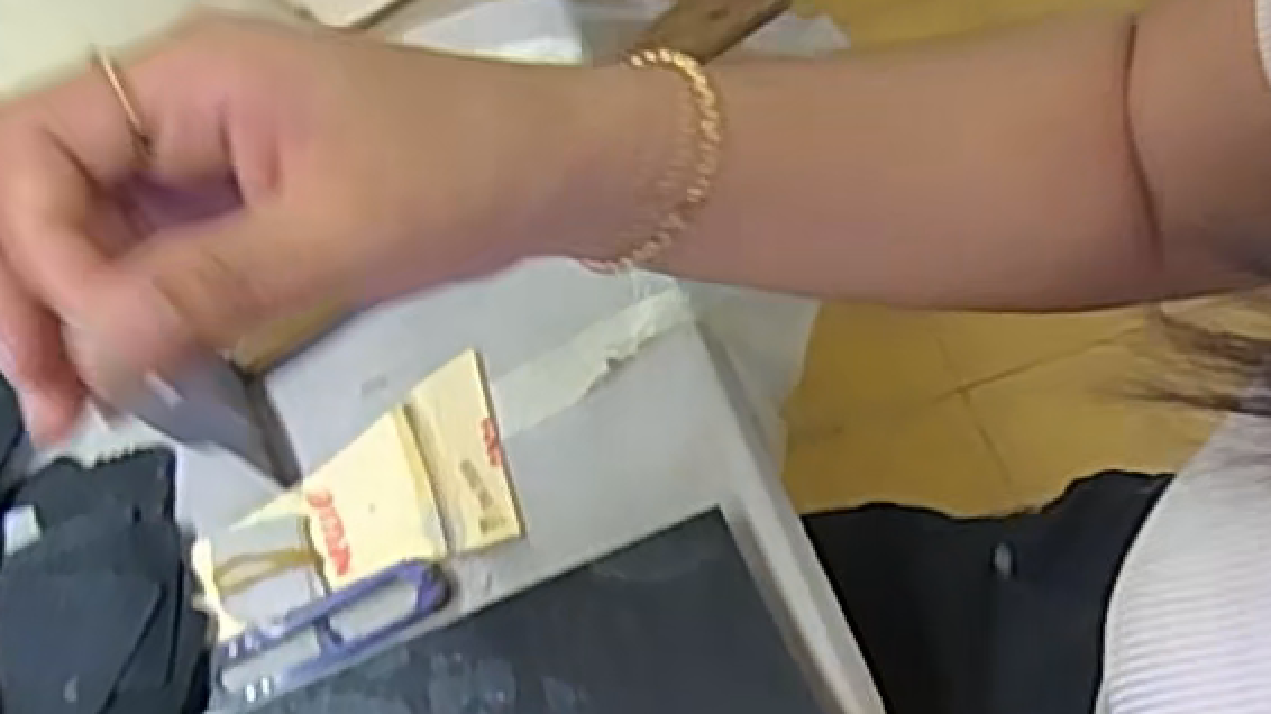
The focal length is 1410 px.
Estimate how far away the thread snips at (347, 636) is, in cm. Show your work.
Edge pixels: (213, 686), (453, 580)
Real span ~ 8.0 cm
Span in pixels = sqrt((453 - 213)**2 + (686 - 580)**2) = 262 px
Depth = focal length * real span / span in pixels = 1410 * 8.0 / 262 = 43.1 cm
